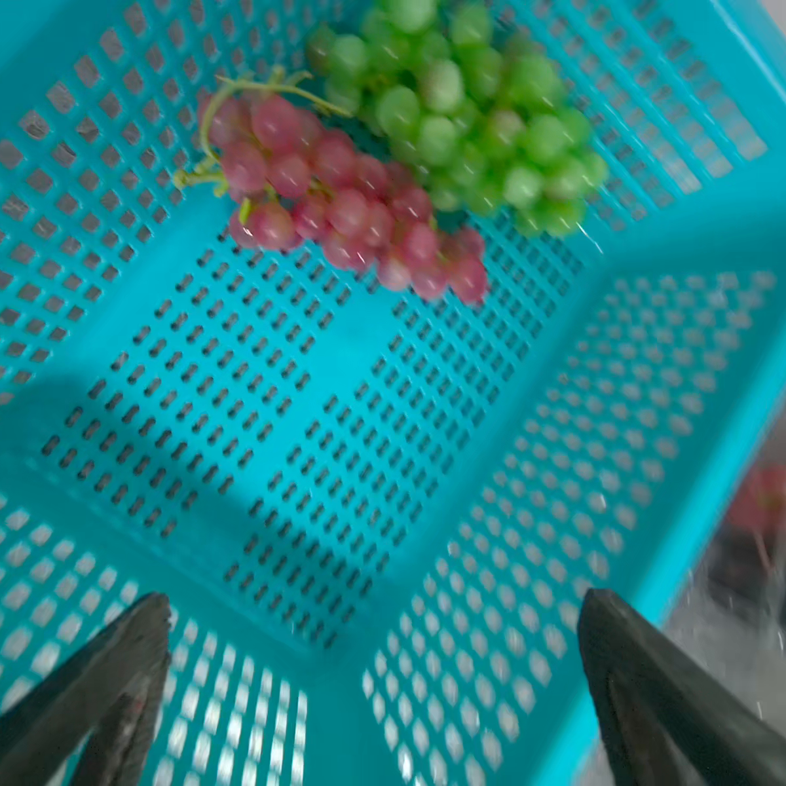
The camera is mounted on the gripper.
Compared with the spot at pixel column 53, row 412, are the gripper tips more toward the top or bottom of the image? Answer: Bottom
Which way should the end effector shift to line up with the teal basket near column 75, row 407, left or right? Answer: Left
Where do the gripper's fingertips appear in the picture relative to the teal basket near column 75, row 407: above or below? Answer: Below
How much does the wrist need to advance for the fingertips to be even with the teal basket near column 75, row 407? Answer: Approximately 0.108 metres
